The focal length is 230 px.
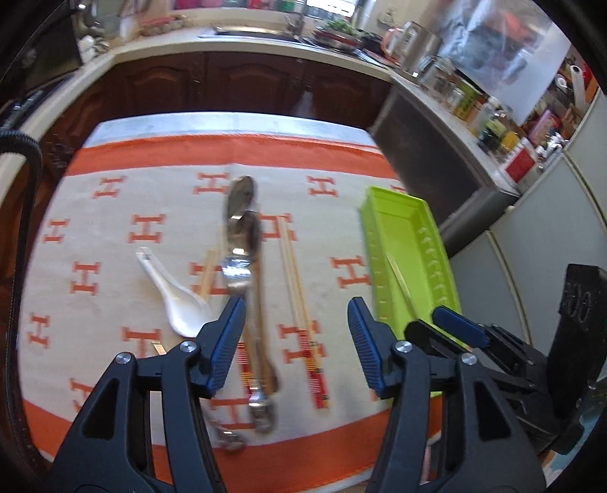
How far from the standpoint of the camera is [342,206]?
0.363 m

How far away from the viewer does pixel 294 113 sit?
87.3cm

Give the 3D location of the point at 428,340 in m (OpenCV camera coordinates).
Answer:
(0.085, 0.068, 0.124)

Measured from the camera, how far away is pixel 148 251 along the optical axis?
243mm

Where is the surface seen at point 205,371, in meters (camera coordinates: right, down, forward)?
(-0.034, 0.050, 0.071)

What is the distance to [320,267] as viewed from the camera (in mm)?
293

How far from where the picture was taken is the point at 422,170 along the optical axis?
72.5 centimetres

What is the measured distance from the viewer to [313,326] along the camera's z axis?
0.813 feet

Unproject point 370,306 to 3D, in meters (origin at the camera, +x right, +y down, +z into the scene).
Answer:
(0.093, 0.088, 0.278)

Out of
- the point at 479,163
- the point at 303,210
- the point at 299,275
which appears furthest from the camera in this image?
the point at 479,163

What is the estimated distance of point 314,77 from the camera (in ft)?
2.450

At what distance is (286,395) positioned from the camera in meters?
0.198

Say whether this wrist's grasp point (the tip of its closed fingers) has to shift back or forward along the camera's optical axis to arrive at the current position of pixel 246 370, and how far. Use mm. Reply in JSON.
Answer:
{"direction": "forward", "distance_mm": 71}

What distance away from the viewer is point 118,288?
207 millimetres

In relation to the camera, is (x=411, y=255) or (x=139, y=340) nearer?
(x=139, y=340)

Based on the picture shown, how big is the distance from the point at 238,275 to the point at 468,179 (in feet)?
2.236

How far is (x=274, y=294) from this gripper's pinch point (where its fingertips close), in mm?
133

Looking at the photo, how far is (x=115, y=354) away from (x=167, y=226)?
0.173m

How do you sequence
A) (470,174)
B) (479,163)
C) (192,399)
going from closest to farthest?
(192,399), (479,163), (470,174)

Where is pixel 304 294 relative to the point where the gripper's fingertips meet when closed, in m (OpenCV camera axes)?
(0.008, 0.032, 0.136)

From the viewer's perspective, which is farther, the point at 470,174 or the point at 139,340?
the point at 470,174

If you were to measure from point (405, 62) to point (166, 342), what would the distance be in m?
1.263

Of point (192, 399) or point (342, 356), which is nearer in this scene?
point (192, 399)

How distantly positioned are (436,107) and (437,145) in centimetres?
18.8

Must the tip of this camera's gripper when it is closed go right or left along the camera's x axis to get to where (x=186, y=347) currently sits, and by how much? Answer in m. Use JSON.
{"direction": "left", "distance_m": 0.045}

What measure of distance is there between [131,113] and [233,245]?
2.737 ft

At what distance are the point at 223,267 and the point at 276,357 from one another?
0.384ft
